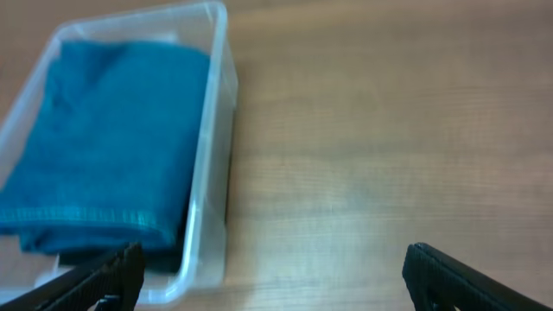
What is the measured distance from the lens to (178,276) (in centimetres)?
22.8

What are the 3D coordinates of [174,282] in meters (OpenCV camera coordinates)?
(-0.081, 0.104, 0.227)

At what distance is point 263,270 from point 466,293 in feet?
1.00

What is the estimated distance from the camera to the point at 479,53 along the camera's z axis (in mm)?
452

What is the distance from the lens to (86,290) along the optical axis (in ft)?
0.22

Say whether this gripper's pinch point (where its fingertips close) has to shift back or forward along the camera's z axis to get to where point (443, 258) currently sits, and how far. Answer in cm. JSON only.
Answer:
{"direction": "back", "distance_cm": 1.9}

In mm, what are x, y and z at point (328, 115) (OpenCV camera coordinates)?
(86, -61, 441)

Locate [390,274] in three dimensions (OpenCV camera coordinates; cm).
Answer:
(13.3, 13.8, 32.0)

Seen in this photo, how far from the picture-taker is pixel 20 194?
0.941 feet

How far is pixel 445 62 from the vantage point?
454mm

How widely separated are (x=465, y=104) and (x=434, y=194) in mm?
157

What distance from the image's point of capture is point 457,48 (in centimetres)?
46.4

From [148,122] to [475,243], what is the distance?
1.319 ft

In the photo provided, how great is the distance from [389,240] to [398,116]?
0.616 ft

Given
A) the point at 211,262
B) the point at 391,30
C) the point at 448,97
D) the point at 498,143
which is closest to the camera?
the point at 211,262

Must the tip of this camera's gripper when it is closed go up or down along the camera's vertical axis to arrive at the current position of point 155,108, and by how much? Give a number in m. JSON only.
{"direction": "up", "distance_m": 0.090}

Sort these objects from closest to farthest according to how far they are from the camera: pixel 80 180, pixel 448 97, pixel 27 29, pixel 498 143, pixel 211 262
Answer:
pixel 80 180
pixel 211 262
pixel 498 143
pixel 448 97
pixel 27 29

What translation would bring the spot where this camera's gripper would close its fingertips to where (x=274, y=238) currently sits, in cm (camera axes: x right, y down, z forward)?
(0.1, 7.3, 26.7)

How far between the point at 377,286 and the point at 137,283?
0.974 feet

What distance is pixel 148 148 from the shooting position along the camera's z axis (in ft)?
0.97

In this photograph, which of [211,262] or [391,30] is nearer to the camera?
[211,262]

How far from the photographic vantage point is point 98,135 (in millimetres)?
315

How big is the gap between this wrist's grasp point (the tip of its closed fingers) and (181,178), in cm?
21.8

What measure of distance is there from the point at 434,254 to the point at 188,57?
0.39 m

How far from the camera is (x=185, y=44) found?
18.00 inches

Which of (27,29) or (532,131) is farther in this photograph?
(27,29)

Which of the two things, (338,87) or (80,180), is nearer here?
(80,180)
